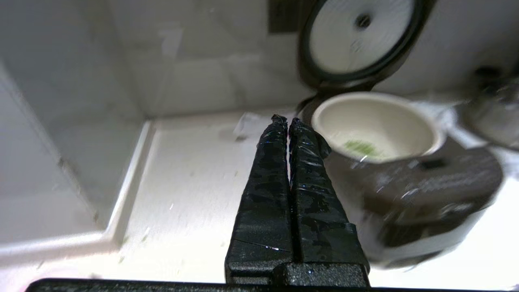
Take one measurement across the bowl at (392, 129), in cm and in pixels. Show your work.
Real size ≈ 24.3 cm
Endpoints: (312, 119), (444, 136)
Size in the image = √((444 − 312)² + (136 − 119)²) = 133 px
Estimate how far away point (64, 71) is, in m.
0.41
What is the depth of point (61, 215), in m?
0.45
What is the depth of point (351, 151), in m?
0.63
